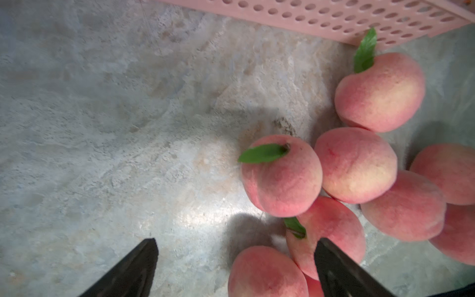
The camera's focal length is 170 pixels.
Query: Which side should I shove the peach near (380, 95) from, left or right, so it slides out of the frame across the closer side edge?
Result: left
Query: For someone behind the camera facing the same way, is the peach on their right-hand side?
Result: yes
